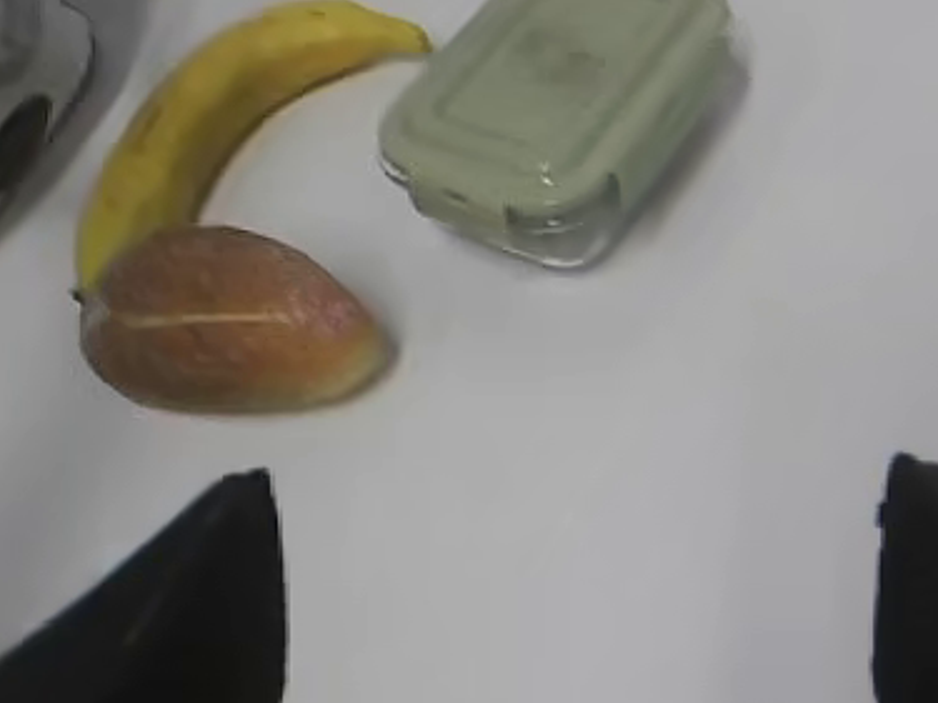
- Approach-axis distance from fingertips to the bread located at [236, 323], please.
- About 28.6 centimeters.
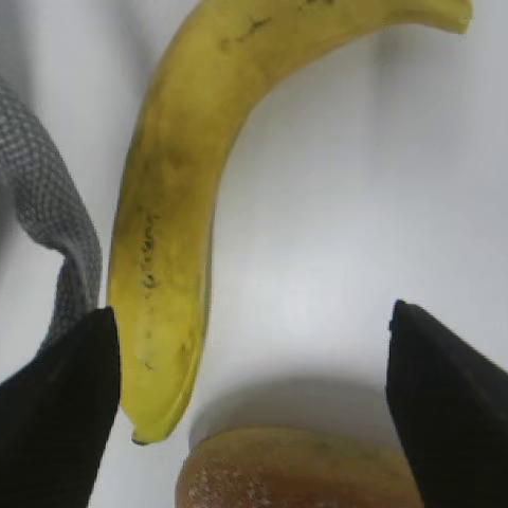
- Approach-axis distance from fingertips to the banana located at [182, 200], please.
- About 6.1 centimeters.
